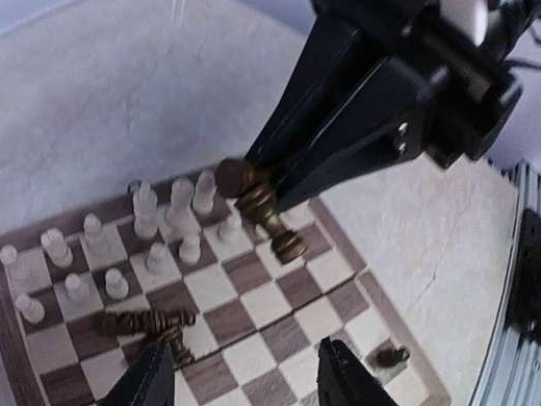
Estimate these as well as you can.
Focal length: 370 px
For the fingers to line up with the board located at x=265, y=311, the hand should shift 18 millimetres to the right.
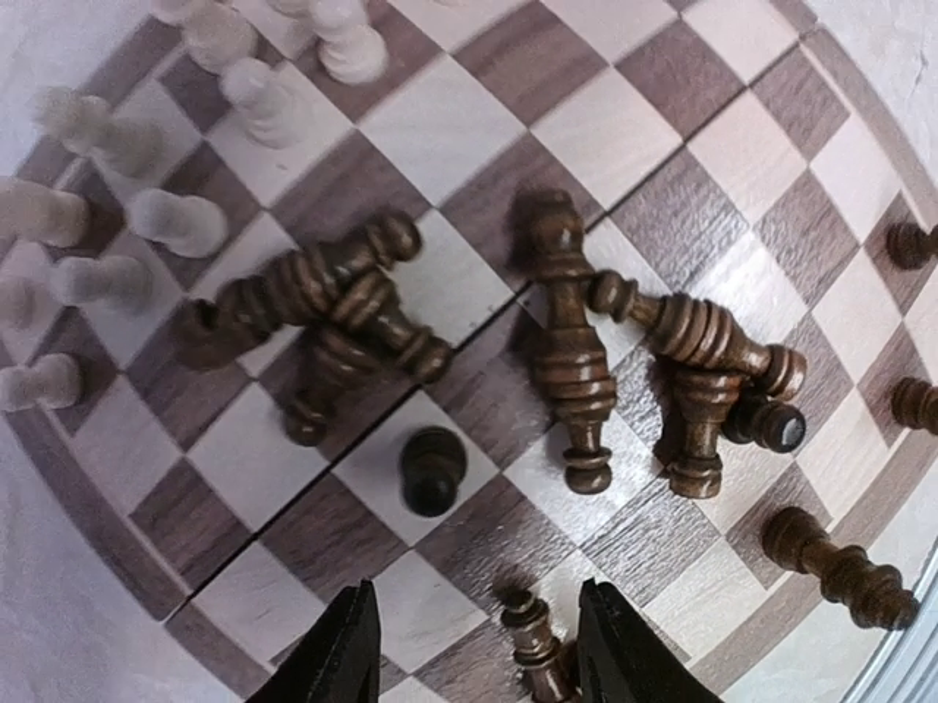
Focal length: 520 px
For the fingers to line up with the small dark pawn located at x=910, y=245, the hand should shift 134 millimetres to the right.
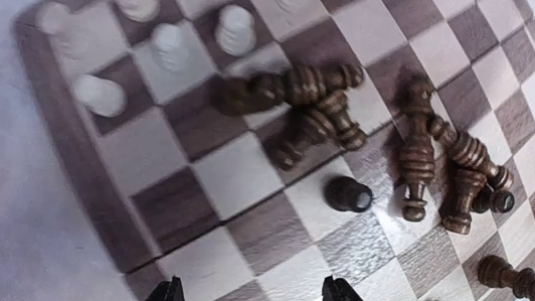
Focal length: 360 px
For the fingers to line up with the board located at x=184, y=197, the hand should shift 28 millimetres to the left.
